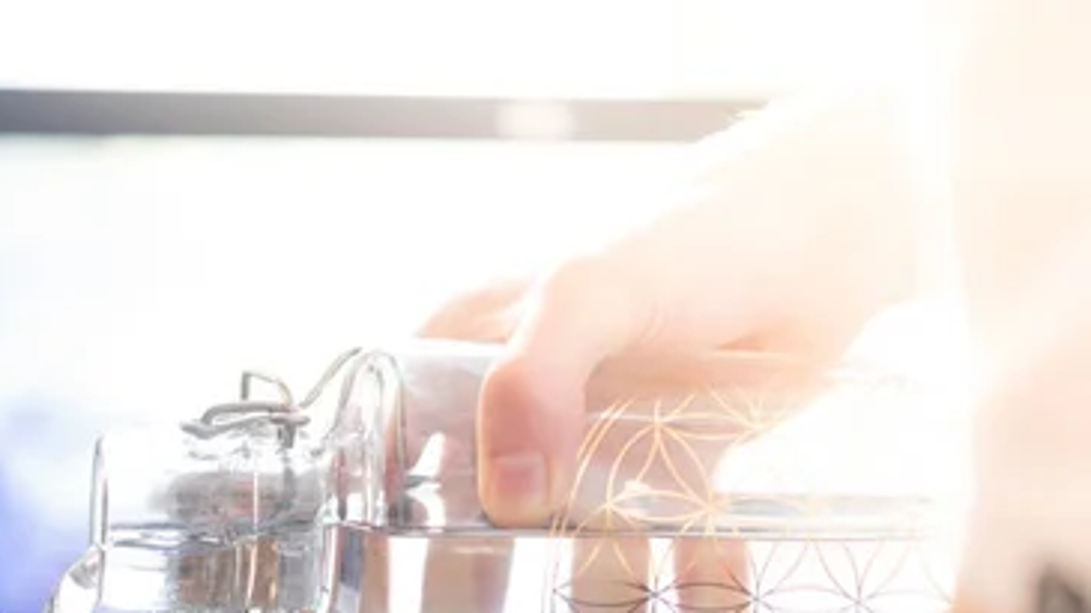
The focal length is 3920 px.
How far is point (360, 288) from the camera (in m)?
1.155
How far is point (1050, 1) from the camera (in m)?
0.652
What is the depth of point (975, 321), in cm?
66.3
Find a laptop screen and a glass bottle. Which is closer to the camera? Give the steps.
Laptop screen: pixel (174, 339), depth ≈ 115.3 cm
Glass bottle: pixel (590, 599), depth ≈ 86.5 cm
Depths: 86.5 < 115.3
Closer to the camera: glass bottle
